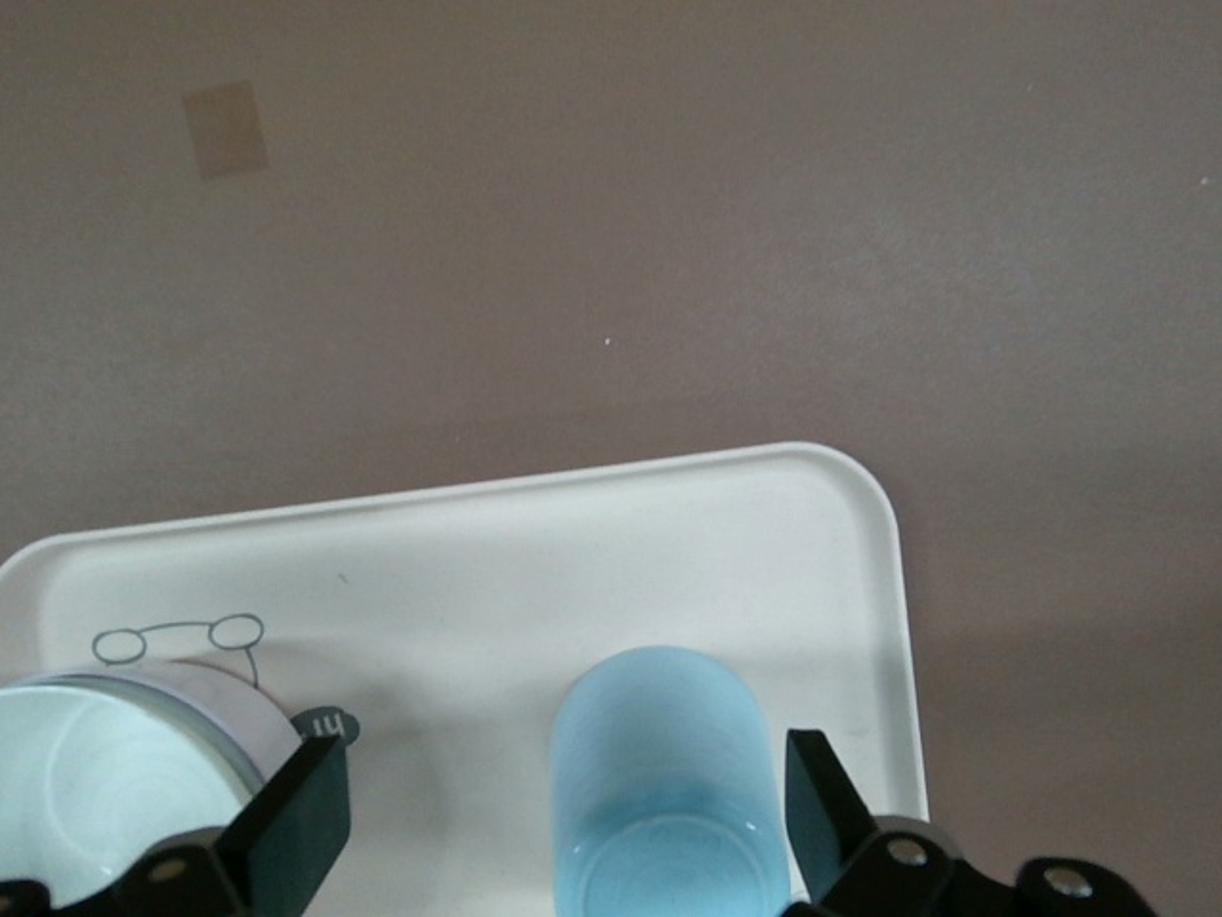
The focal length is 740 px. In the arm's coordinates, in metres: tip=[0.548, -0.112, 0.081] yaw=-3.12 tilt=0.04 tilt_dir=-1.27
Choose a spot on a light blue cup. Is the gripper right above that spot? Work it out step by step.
Light blue cup: pixel (667, 774)
Spot straight below the gripper: (589, 636)
Error right in the picture ≈ 0.022 m
Error up in the picture ≈ -0.009 m
Picture right, in the arm's axes = (cos(yaw), sin(yaw)) = (cos(-3.12), sin(-3.12)) = (-1.000, -0.022)
Picture up, in the arm's axes = (-sin(yaw), cos(yaw)) = (0.022, -1.000)
Move = error right × picture right + error up × picture up = 0.022 × (-1.000, -0.022) + (-0.009) × (0.022, -1.000) = (-0.022, 0.009) m
Target = tip + move = (0.548, -0.112) + (-0.022, 0.009) = (0.526, -0.103) m
Distance to move = √((-0.022)² + 0.009²) = 0.024 m
Lined up (within 0.02 m)? 0.024 ≥ 0.02, so no
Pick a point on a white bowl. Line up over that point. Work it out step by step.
White bowl: pixel (115, 774)
Spot straight below the gripper: (589, 636)
Error right in the picture ≈ -0.152 m
Error up in the picture ≈ -0.038 m
Picture right, in the arm's axes = (cos(yaw), sin(yaw)) = (cos(-3.12), sin(-3.12)) = (-1.000, -0.022)
Picture up, in the arm's axes = (-sin(yaw), cos(yaw)) = (0.022, -1.000)
Move = error right × picture right + error up × picture up = -0.152 × (-1.000, -0.022) + (-0.038) × (0.022, -1.000) = (0.151, 0.041) m
Target = tip + move = (0.548, -0.112) + (0.151, 0.041) = (0.699, -0.071) m
Distance to move = √(0.151² + 0.041²) = 0.156 m
Lined up before moving (within 0.02 m)? 0.156 ≥ 0.02, so no
